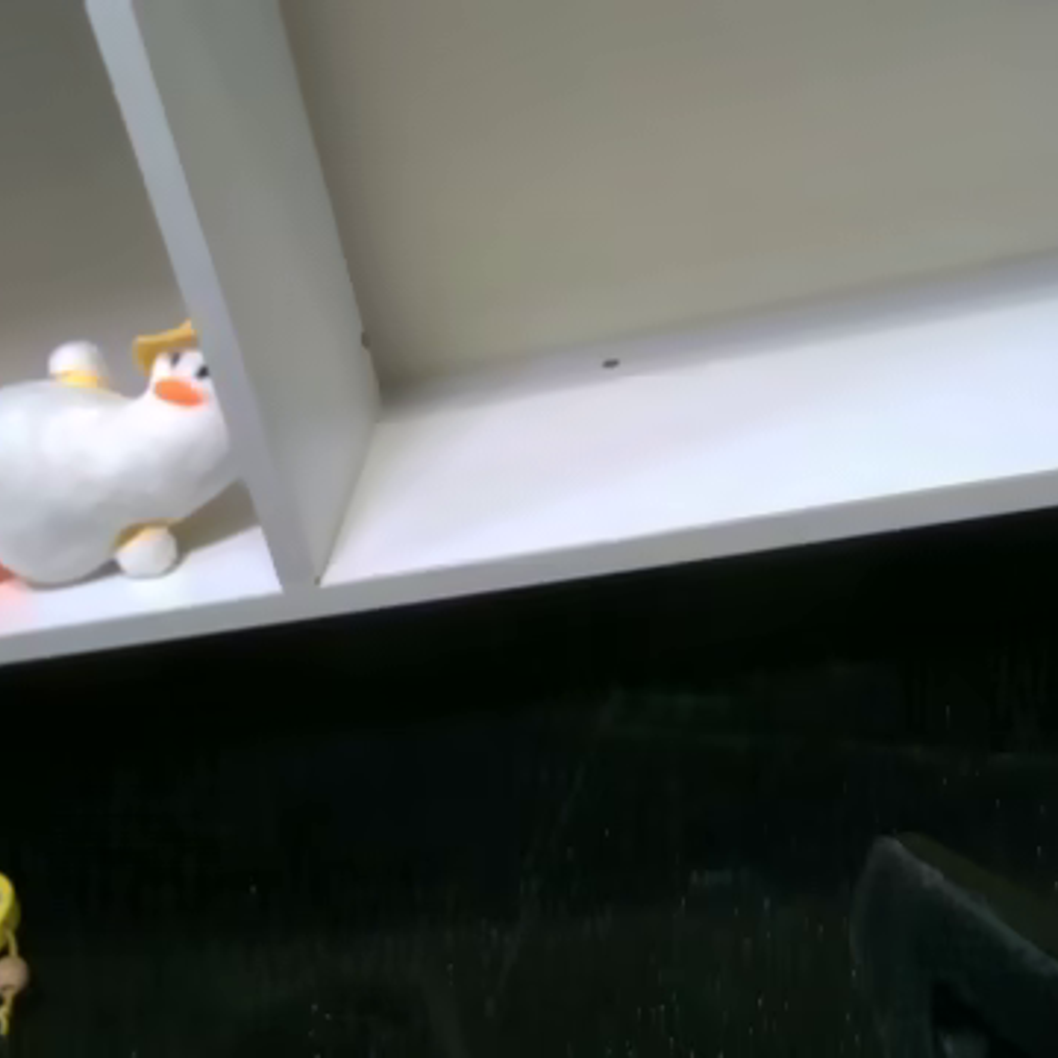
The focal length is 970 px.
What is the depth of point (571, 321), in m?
0.482
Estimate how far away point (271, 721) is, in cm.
40.8
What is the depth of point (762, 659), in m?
0.368
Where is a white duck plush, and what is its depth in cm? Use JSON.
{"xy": [89, 465], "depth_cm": 34.0}
